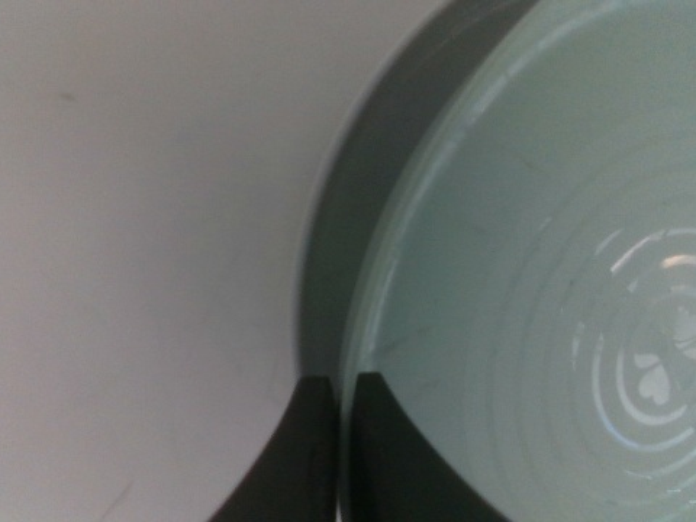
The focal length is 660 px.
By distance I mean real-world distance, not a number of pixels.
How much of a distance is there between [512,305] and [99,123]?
10.7 centimetres

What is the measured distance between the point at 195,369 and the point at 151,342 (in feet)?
0.042

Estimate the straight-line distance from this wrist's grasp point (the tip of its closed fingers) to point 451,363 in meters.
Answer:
0.044

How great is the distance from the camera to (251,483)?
83mm

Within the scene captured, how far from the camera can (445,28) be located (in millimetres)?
174

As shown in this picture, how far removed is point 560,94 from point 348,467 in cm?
10.1

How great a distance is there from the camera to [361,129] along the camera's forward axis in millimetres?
171

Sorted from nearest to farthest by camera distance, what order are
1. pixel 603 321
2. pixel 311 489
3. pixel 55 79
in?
1. pixel 311 489
2. pixel 55 79
3. pixel 603 321

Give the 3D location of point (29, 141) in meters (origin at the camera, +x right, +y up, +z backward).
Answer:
(-0.073, 0.027, -0.148)

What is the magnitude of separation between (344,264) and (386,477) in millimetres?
75

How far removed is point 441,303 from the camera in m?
0.153

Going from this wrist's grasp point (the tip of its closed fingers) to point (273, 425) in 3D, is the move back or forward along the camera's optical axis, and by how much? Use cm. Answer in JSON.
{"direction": "back", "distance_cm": 2.2}

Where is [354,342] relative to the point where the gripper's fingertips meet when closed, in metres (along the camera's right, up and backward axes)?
(0.002, 0.013, -0.028)

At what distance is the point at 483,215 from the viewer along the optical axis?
0.155 metres

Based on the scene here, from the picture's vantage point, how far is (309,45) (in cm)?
16.8

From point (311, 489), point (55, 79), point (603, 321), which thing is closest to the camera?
point (311, 489)

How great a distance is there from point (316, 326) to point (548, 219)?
0.204 ft

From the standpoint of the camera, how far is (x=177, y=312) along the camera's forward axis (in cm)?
16.2

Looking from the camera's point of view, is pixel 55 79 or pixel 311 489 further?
pixel 55 79

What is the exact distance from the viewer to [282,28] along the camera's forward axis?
0.544 feet

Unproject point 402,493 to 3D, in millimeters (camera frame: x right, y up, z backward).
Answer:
(7, -31, -89)

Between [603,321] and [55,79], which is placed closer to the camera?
[55,79]

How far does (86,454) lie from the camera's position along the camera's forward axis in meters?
0.158

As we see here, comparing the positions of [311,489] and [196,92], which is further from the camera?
[196,92]

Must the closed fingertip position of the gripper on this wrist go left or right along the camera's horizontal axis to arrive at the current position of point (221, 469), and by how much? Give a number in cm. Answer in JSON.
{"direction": "left", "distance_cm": 3.2}

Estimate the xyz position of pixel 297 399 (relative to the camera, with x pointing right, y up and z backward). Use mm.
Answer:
(-8, -23, -108)
